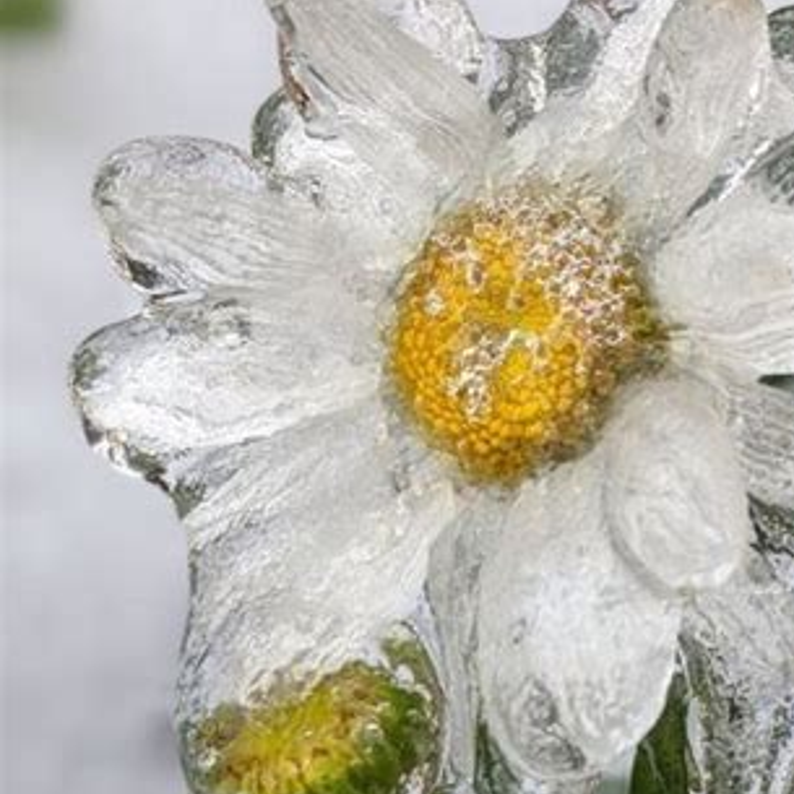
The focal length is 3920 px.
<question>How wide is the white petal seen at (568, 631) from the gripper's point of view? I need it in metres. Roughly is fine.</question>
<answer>0.01</answer>
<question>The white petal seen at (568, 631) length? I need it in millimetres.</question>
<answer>16</answer>
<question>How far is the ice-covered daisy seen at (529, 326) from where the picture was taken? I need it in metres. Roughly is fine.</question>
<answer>0.21</answer>
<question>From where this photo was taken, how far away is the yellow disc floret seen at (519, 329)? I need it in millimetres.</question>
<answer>209</answer>
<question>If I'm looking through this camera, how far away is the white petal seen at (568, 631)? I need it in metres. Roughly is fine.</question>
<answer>0.21</answer>
